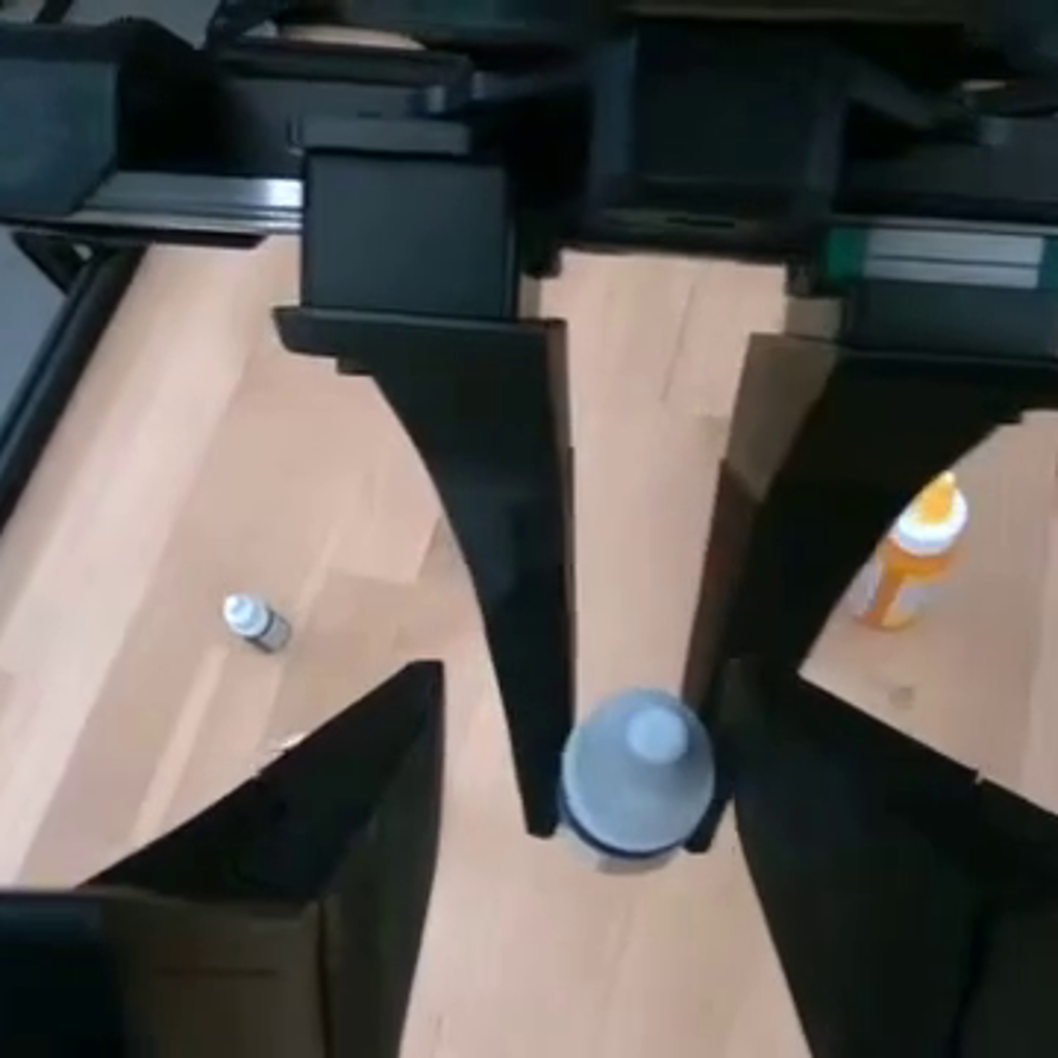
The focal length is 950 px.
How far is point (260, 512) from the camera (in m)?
0.502
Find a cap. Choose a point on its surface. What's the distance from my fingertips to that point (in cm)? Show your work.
Where the fingertips would meet: pixel (596, 705), depth ≈ 11.0 cm
Cap: pixel (633, 771), depth ≈ 10.6 cm
Forward = object depth - fingertip depth = 10.6 - 11.0 = -0.4 cm
Right of the fingertips ≈ 0.4 cm
Down from the fingertips ≈ 0.7 cm
Total distance = sqrt(forward^2 + right^2 + down^2) = sqrt((-0.4)^2 + 0.4^2 + 0.7^2) = 0.9 cm
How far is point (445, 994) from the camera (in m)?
0.396
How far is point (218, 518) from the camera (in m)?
0.505
